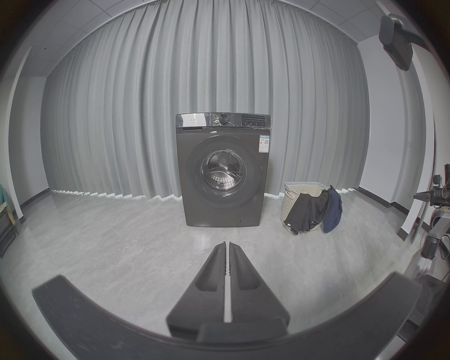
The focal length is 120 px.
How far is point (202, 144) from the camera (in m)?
0.738
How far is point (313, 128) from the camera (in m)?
1.210
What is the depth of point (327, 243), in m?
0.696
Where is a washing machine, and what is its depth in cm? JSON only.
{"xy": [222, 168], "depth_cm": 80.2}
